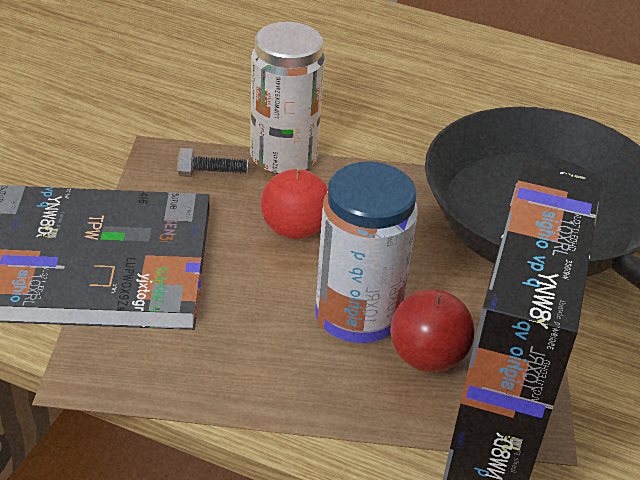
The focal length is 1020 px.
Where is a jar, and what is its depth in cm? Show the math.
Location: (364, 250)
Opposite edges: (349, 341), (377, 162)
Size in pixels = √((377 - 349)² + (341 - 162)²) = 181 px
True size ≈ 15.5 cm
Depth = focal length × true size / size in pixels = 1020 × 15.5 / 181 = 87.3 cm
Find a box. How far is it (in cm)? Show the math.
Location: (525, 326)
Opposite edges: (480, 320), (573, 342)
Size in pixels = √((573 - 480)² + (342 - 320)²) = 96 px
True size ≈ 5.7 cm
Depth = focal length × true size / size in pixels = 1020 × 5.7 / 96 = 60.6 cm
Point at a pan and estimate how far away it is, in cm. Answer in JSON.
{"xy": [547, 139], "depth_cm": 108.5}
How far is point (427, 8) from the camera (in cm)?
320.5
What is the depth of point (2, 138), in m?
1.064
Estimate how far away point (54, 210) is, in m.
0.951
